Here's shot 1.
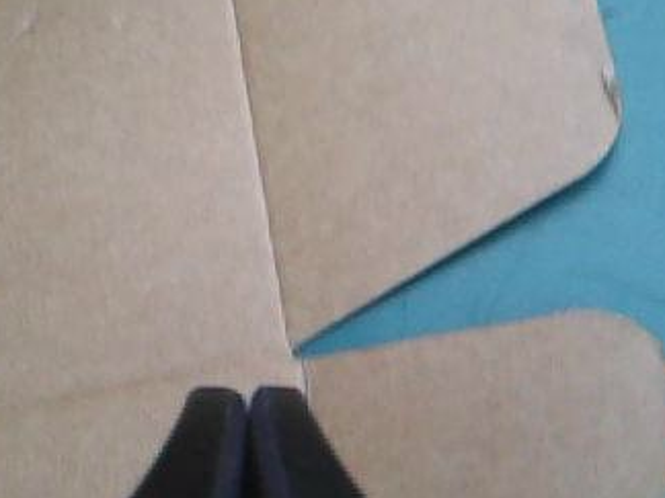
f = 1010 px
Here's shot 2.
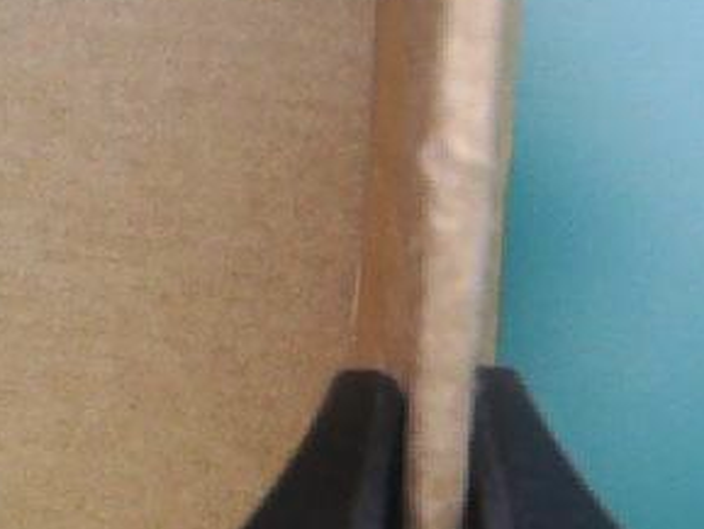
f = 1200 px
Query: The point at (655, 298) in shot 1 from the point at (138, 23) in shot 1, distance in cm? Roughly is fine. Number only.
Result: 16
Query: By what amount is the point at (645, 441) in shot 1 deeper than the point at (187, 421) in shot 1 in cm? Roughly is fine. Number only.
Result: 13
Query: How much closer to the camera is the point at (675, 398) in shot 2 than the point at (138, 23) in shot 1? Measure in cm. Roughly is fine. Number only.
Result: 5
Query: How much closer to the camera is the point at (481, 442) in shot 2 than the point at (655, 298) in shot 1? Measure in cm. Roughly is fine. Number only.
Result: 15
